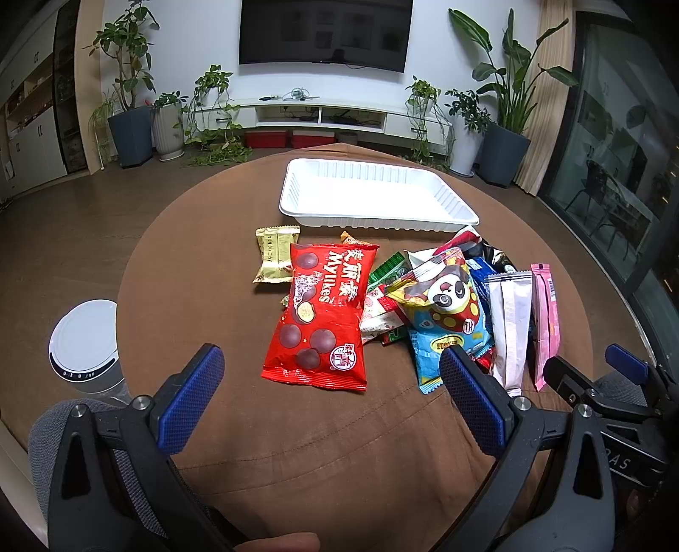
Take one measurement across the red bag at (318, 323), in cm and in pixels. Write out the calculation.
Physical size ~ 13.5 cm
Edge pixels: (313, 386), (325, 244)
Size in the image = sqrt((325 - 313)**2 + (386 - 244)**2) = 143 px
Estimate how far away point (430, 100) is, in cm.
163.9
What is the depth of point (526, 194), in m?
2.057
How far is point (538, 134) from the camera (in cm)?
163.9
